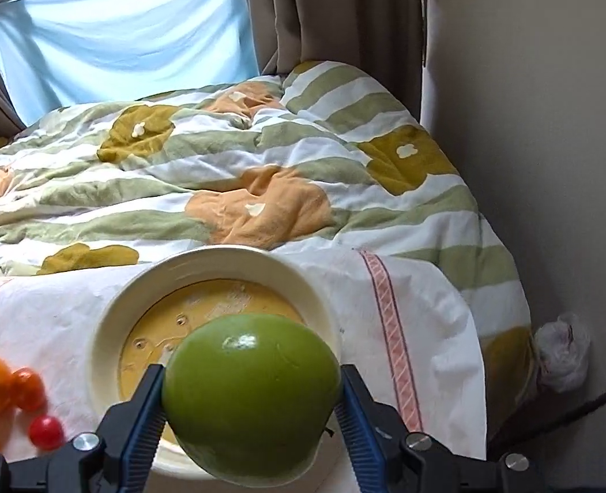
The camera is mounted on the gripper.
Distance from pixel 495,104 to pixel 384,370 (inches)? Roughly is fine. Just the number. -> 34
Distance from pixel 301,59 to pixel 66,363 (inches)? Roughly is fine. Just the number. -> 43
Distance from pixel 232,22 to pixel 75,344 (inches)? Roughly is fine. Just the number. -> 52
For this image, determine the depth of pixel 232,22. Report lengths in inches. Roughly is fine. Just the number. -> 46
